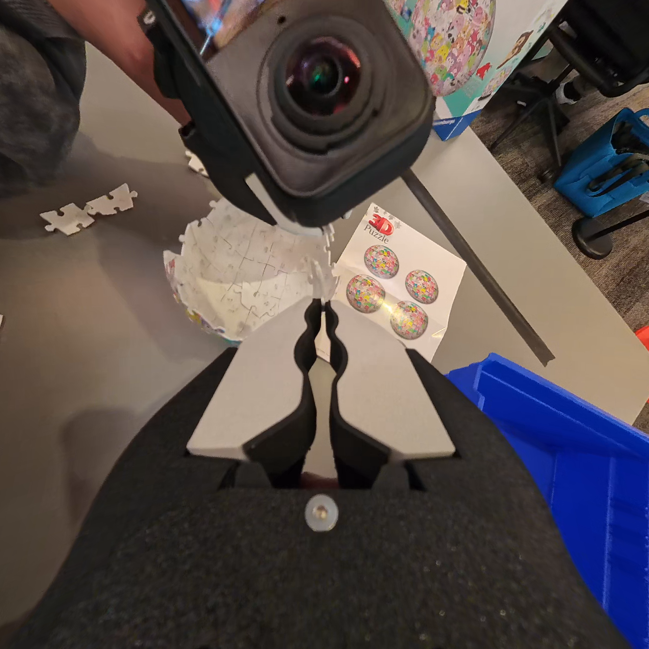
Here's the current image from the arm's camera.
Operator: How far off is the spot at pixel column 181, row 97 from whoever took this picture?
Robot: 10.4 centimeters
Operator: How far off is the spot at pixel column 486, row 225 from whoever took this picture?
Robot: 38.7 centimeters
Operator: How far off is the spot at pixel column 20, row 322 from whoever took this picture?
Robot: 22.5 centimeters
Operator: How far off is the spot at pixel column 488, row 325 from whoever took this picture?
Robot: 34.3 centimeters
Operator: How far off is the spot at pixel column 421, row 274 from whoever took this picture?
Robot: 33.9 centimeters
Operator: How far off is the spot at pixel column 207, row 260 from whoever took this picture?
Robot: 23.9 centimeters
